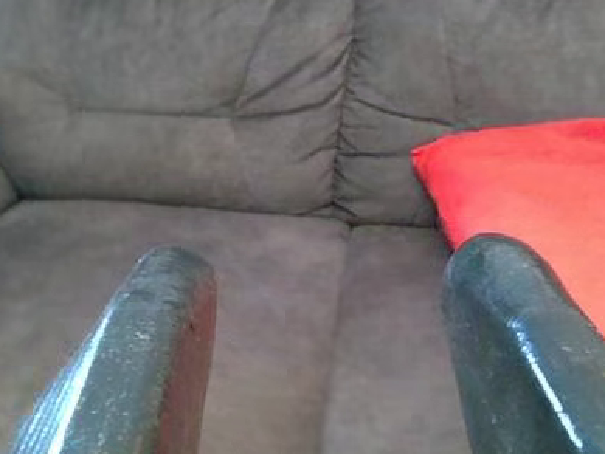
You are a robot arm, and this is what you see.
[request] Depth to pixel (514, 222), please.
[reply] About 0.607 m
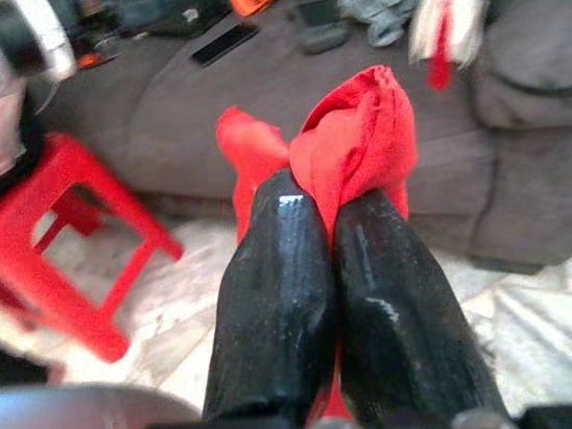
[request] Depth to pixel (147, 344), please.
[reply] About 0.912 m
